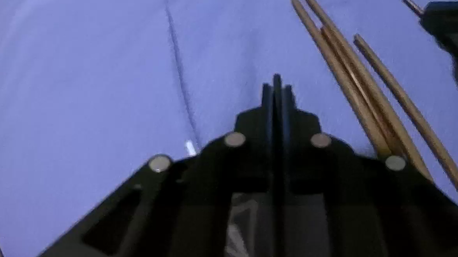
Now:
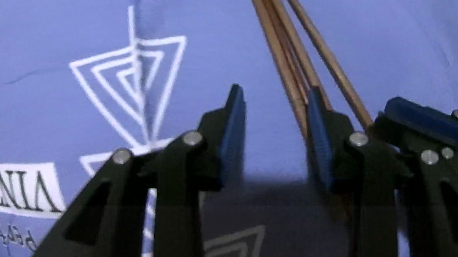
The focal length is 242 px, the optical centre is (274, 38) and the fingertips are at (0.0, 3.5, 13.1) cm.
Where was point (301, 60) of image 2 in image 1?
[413, 163]
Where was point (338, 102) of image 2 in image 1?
[447, 188]
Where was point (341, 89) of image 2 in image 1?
[447, 172]
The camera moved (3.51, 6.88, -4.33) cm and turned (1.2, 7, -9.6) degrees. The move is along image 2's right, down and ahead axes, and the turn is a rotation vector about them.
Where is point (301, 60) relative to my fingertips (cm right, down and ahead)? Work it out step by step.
Match in image 1: (413, 163)
Lens distortion: too large to triangulate
Estimated depth ≈ 15.5 cm
Right of the camera = (x - centre x) × depth / focal length = (301 - 274) × 15.5 / 242 = 1.7 cm
Down from the camera = (y - centre y) × depth / focal length = (60 - 38) × 15.5 / 242 = 1.4 cm
Offset = (right, down, depth) - fingertips = (1.7, 1.4, 15.5) - (0.0, 3.5, 13.1) = (1.7, -2.1, 2.4) cm
Between the fingers? no
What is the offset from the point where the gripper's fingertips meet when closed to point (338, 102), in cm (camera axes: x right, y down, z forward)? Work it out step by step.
Match in image 1: (447, 188)
Lens distortion: too large to triangulate
Estimated depth ≈ 15.0 cm
Right of the camera ≈ 4.2 cm
Down from the camera ≈ 4.1 cm
Offset = (right, down, depth) - fingertips = (4.2, 4.1, 15.0) - (0.0, 3.5, 13.1) = (4.2, 0.6, 1.9) cm
Between the fingers? no
